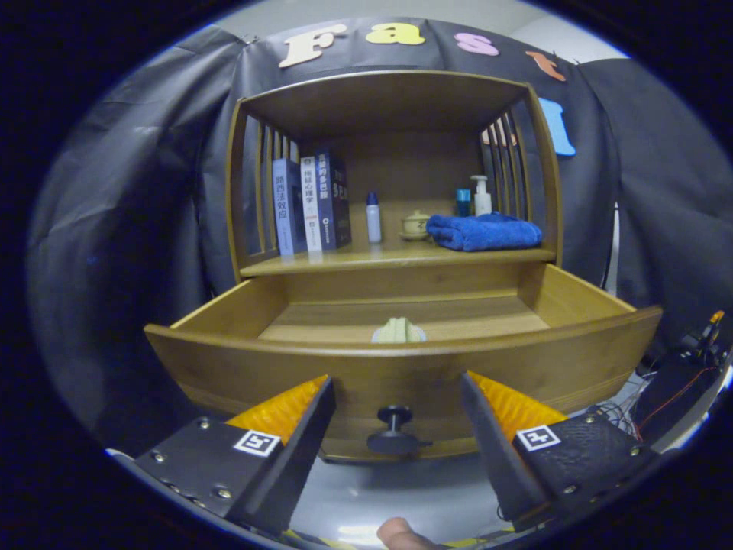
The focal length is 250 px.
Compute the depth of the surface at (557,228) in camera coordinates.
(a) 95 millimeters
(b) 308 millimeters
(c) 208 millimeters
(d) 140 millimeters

(b) 308 millimeters

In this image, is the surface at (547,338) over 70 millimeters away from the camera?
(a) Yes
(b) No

(a) Yes

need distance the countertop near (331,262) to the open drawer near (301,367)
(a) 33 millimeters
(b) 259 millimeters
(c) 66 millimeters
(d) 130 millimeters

(b) 259 millimeters

